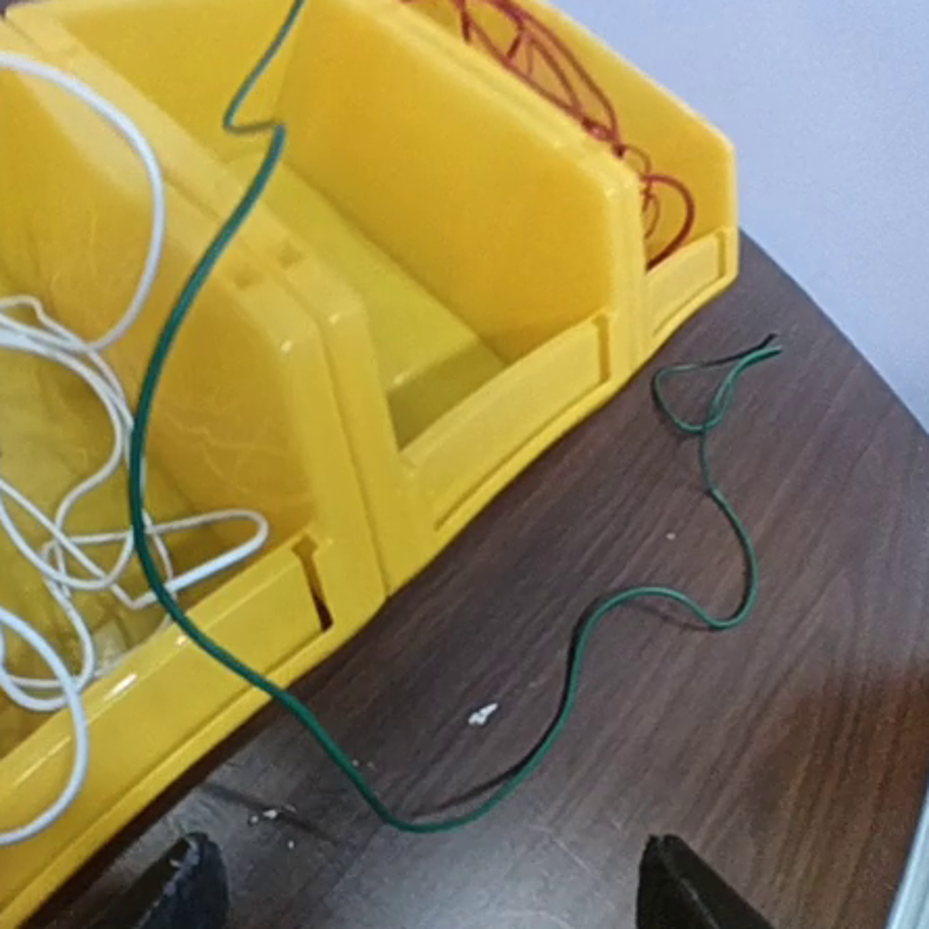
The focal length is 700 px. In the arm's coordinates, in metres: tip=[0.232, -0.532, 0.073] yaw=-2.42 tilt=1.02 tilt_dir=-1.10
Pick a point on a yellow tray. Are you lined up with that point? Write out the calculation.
Yellow tray: pixel (23, 190)
Spot straight below the gripper: (322, 880)
Gap right in the image ≈ -0.105 m
Gap up in the image ≈ 0.142 m
Image right, in the arm's axes = (cos(yaw), sin(yaw)) = (cos(-2.42), sin(-2.42)) = (-0.751, -0.661)
Image up, in the arm's axes = (-sin(yaw), cos(yaw)) = (0.661, -0.751)
Move = gap right * image right + gap up * image up = -0.105 * (-0.751, -0.661) + 0.142 * (0.661, -0.751) = (0.173, -0.037) m
New position = tip + move = (0.232, -0.532) + (0.173, -0.037) = (0.405, -0.569) m
Distance to move = sqrt(0.173^2 + (-0.037)^2) = 0.177 m
Lined up (within 0.02 m)? 0.177 >= 0.02, so no
